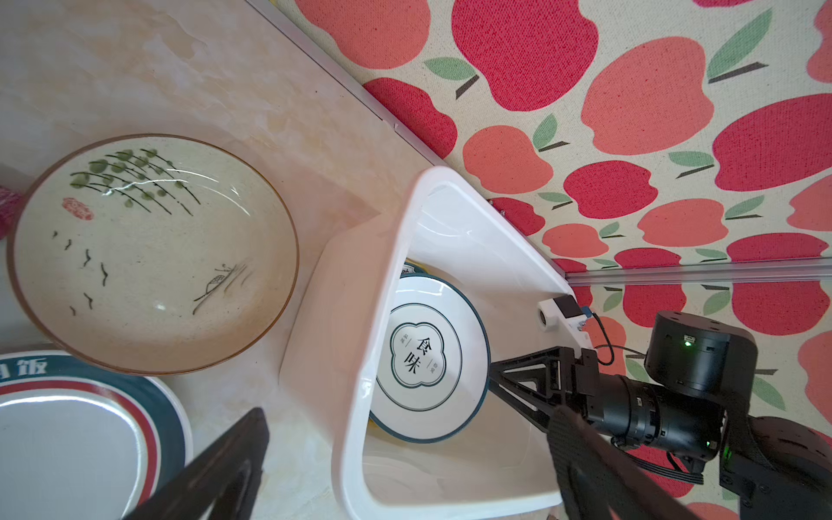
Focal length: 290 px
To bring the lettered plate at (93, 427) to the white plate at (429, 394), should the robot move it toward the left or the right side of the image?
Answer:
Right
Take the lettered plate at (93, 427) as the reference point: in the frame, is the cream plant-print plate at (154, 242) up or down from it?
Answer:
Up
Hey, is the cream plant-print plate at (154, 242) off to the left of your fingertips? Return a boolean.
Answer:
True
If the gripper moves 0.1 meters forward, will its fingertips overshoot the lettered plate at (93, 427)? Return a boolean.
Answer:
True
Starting from the cream plant-print plate at (154, 242), which way in the image do you go to reach the white plate at (429, 394): up or down?
Answer:
Down
If the gripper travels 0.3 meters the way it's pointing, do its fingertips stop short of the point level with the cream plant-print plate at (154, 242)? Return a boolean.
Answer:
False
